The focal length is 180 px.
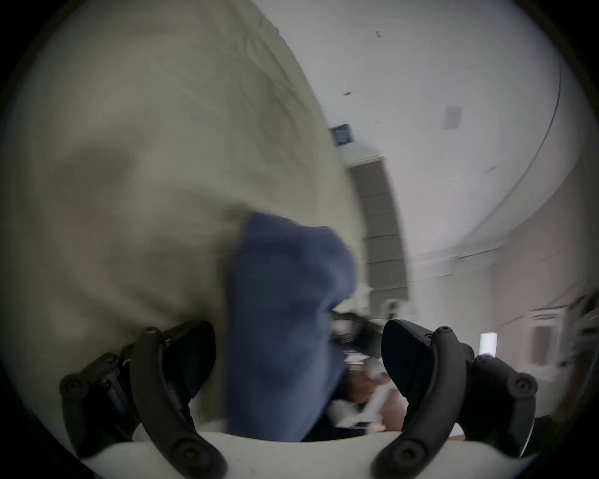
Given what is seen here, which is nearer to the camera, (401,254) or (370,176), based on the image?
(401,254)

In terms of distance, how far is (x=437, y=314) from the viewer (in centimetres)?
299.2

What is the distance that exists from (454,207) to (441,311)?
2.606 meters

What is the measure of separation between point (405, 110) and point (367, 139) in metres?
0.375

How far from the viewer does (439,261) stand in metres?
3.379

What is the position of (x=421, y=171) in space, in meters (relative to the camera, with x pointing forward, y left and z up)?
(1.362, -1.166, 0.655)

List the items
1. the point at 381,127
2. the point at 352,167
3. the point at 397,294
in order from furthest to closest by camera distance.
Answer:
the point at 352,167, the point at 381,127, the point at 397,294

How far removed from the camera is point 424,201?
1798mm

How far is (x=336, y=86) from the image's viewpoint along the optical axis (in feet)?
2.490

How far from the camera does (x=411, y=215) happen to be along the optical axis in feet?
7.022

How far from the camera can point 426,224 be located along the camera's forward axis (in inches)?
93.60

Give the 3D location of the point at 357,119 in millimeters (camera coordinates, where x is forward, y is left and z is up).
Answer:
(972, -390, 811)

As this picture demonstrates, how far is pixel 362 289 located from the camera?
0.906 metres

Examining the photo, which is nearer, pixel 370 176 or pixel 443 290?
pixel 370 176

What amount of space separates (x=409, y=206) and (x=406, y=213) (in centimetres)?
18.2

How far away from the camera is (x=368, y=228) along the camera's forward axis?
1.065 meters

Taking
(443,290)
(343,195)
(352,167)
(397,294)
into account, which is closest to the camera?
(343,195)

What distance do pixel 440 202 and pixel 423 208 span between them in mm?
249

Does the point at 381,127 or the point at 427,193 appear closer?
the point at 381,127

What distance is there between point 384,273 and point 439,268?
3.747 m

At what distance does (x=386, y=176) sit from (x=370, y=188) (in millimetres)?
173

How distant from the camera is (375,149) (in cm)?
120.6

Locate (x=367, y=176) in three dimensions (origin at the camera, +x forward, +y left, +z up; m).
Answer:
(1.201, -0.508, 0.475)
